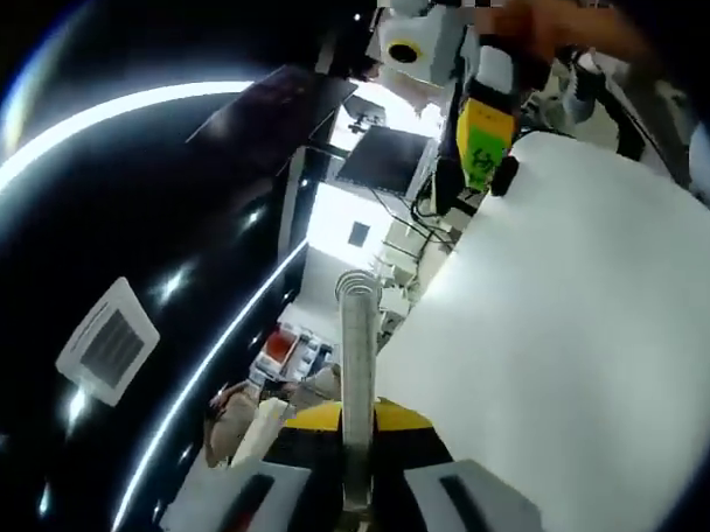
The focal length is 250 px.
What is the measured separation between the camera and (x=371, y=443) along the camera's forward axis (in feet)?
0.23

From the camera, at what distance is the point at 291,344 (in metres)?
5.10

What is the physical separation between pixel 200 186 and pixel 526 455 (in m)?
2.98

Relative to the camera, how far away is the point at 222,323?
3670 mm

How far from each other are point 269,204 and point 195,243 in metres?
1.60

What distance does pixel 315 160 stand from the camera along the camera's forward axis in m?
4.53

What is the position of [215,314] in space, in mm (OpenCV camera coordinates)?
(-2203, 725, 3390)

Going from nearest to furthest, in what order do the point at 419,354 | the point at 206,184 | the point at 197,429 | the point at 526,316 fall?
the point at 526,316 → the point at 419,354 → the point at 206,184 → the point at 197,429

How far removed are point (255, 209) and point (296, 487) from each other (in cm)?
393.4

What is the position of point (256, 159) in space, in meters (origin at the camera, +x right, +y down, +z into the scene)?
(-0.263, -0.291, 0.583)

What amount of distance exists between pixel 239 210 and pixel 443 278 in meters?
3.27

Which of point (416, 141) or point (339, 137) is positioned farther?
point (339, 137)

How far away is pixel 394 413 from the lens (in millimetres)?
89

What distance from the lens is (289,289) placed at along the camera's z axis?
18.455 feet

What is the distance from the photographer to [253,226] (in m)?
3.70

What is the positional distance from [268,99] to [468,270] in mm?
804

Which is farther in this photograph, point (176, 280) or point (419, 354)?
point (176, 280)

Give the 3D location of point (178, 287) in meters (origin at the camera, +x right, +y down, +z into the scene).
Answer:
(-2.129, 0.215, 2.407)

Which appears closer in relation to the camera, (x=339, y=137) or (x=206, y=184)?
(x=206, y=184)

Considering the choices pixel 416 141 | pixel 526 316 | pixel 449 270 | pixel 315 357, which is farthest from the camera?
pixel 315 357

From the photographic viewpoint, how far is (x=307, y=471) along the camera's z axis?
0.05m

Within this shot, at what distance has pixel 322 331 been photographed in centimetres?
551.8

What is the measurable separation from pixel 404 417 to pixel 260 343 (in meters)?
5.59
